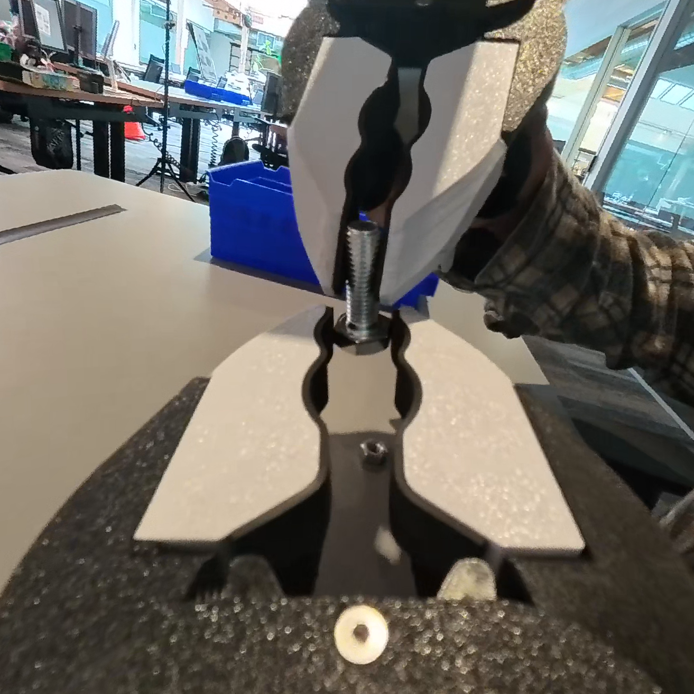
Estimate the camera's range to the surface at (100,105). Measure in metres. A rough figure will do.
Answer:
About 2.47m.
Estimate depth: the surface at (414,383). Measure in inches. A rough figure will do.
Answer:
4in, roughly.
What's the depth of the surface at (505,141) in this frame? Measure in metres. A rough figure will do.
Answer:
Its depth is about 0.12m.
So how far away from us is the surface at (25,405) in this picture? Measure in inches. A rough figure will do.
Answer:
10in from the camera.
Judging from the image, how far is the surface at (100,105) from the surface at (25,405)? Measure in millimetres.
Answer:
That's roughly 2891mm.
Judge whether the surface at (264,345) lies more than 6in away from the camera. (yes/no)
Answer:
No
